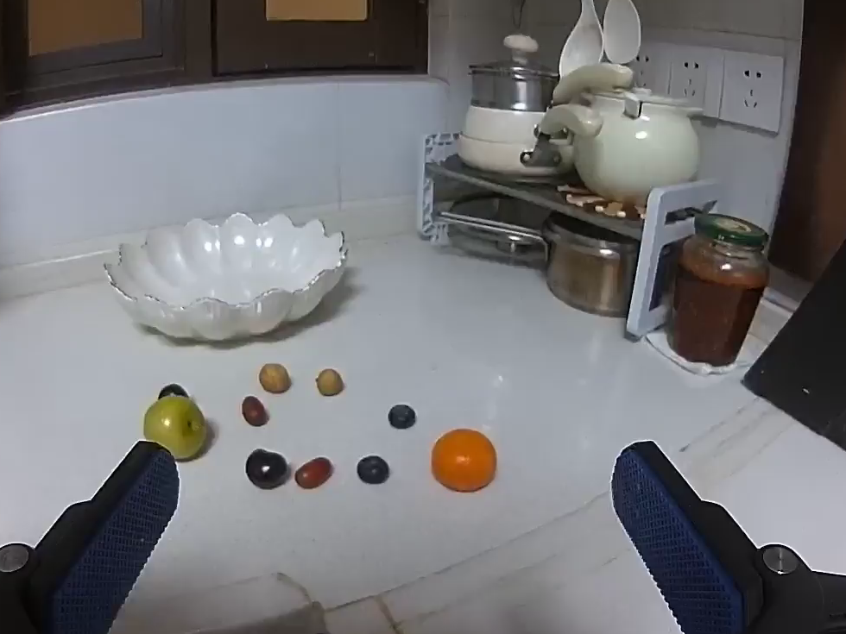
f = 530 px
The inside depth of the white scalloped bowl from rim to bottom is 6.5 cm.
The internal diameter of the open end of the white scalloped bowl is 26.6 cm.
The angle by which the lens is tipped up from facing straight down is 63°.
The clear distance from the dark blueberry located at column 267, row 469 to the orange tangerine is 10.1 cm.
